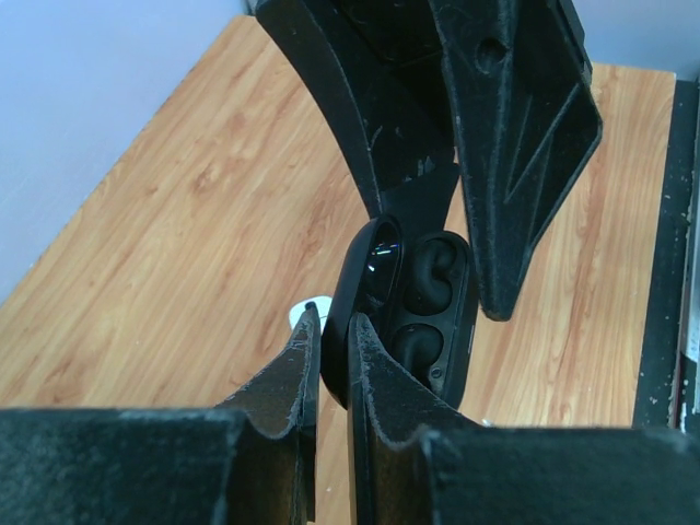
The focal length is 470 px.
Taking 1600 mm as the threshold, is the point at <220, 139> beyond it from the camera?
no
need distance the point at <268, 121> to the point at <27, 35>
(in mm)
301 mm
Looking at this photo, what's the depth of the point at <359, 121>? (in mm)
161 mm
What's the distance to the point at <693, 34> from the camera position? (in mm)
645 mm
What's the depth to the point at <268, 121>? (in mm)
691 mm
Tell me how far into the scene the point at <638, 148> sits, measured from the camera. (in mm)
590 mm
